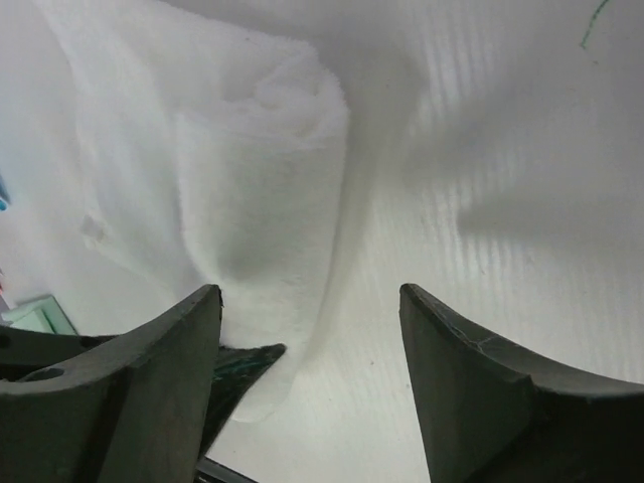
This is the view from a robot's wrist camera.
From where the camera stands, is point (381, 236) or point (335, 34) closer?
point (335, 34)
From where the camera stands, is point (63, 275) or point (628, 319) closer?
point (628, 319)
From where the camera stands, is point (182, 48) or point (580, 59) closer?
point (580, 59)
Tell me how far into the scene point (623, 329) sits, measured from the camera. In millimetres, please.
144 mm
